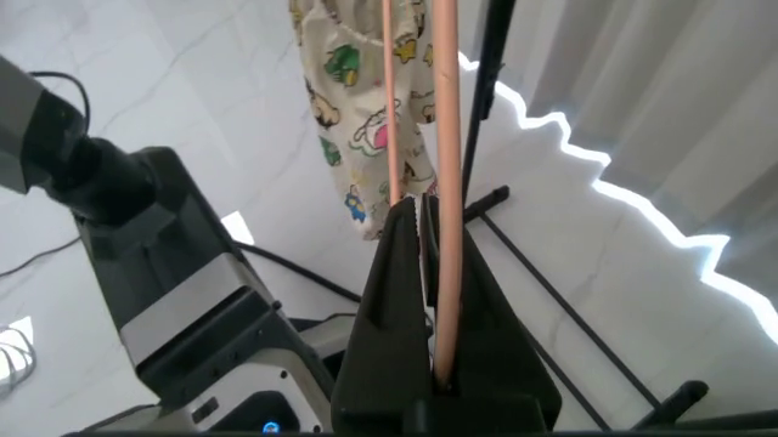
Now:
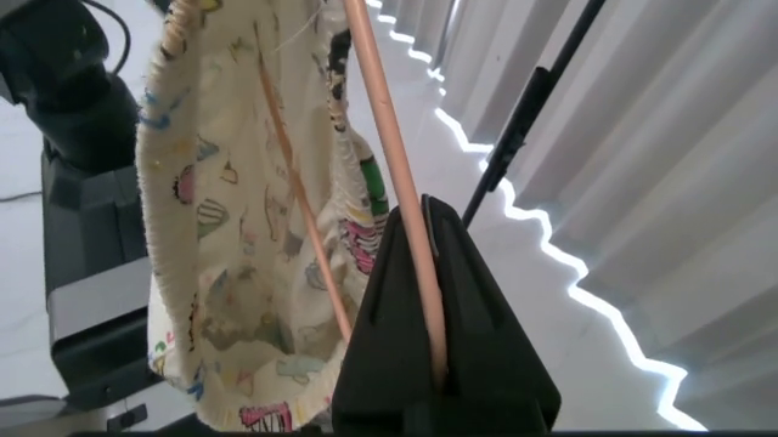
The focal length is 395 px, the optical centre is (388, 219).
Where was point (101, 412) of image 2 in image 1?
[185, 409]
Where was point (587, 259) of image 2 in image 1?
[610, 150]
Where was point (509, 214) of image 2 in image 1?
[524, 125]
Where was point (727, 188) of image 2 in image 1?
[739, 45]
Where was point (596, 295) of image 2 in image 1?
[621, 186]
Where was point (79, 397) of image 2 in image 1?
[167, 401]
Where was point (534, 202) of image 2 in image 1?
[547, 106]
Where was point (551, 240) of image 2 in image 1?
[570, 140]
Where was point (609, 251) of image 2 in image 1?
[627, 138]
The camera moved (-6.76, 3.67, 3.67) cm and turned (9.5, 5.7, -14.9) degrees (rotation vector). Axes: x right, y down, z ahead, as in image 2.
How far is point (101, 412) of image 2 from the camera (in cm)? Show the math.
Same point in image 1: (185, 409)
Lens distortion: small
With the camera's turn undone = (185, 409) rotated by (-9.5, -5.7, 14.9) degrees = (51, 437)
Shift in x = 51 − 101 = -50 px
Pixels from centre = 51 − 388 = -337 px
Depth = (focal length × move right − pixels from centre × move ahead) / shift = (395 × (-6.76) − (-337) × 3.67) / (-50) = (-2670.2 − (-1236.79)) / (-50) = -1433.41 / (-50) = 28.7 cm
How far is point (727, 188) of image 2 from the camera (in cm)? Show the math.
Same point in image 1: (739, 45)
Lens distortion: small
With the camera's turn undone = (739, 45) rotated by (-9.5, -5.7, 14.9) degrees = (684, 207)
Shift in x = 684 − 727 = -43 px
Pixels from centre = 684 − 388 = 296 px
Depth = (focal length × move right − pixels from centre × move ahead) / shift = (395 × (-6.76) − 296 × 3.67) / (-43) = (-2670.2 − 1086.32) / (-43) = -3756.52 / (-43) = 87.4 cm
